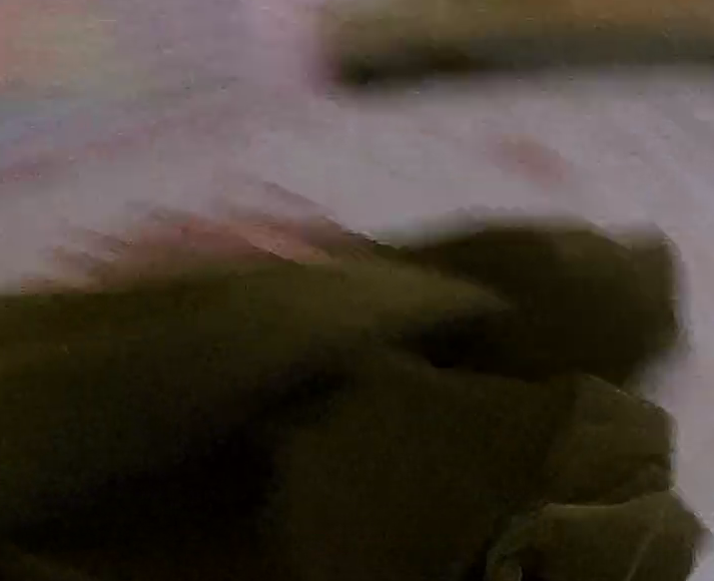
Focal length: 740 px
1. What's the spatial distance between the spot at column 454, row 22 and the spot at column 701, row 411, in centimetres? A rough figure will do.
33
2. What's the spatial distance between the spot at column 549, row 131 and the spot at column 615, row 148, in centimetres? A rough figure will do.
4
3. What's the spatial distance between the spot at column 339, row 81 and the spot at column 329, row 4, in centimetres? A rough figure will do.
5
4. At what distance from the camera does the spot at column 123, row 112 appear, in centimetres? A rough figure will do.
43
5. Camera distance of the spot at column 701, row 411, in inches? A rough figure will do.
9
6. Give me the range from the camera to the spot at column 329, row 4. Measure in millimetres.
437
